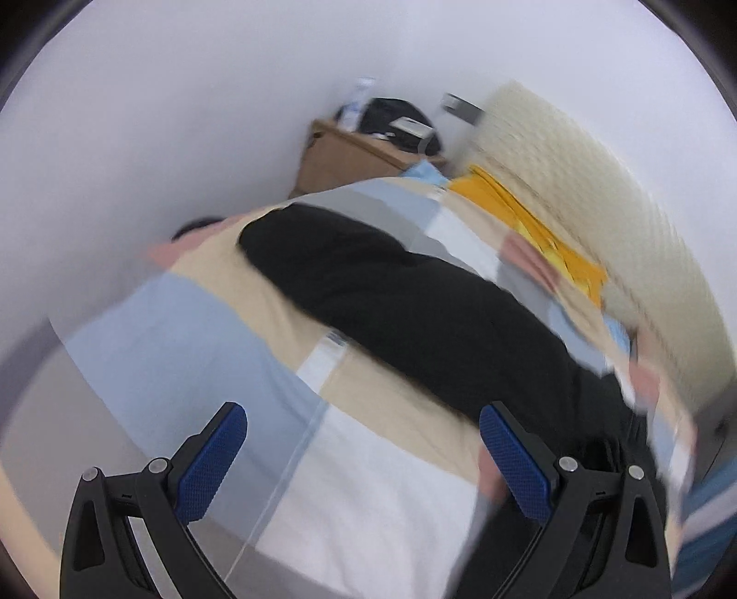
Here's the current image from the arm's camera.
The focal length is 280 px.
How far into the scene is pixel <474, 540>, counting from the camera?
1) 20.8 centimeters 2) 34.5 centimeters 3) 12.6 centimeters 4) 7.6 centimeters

1

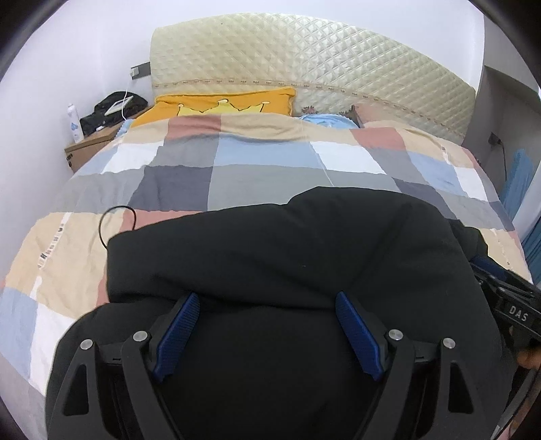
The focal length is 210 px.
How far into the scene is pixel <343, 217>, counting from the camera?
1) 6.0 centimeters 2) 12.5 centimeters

2

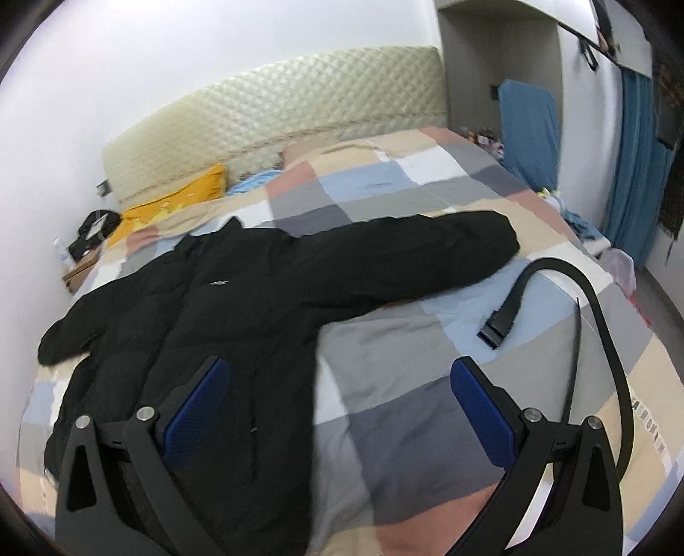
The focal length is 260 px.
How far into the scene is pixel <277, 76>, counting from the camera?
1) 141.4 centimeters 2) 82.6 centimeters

2

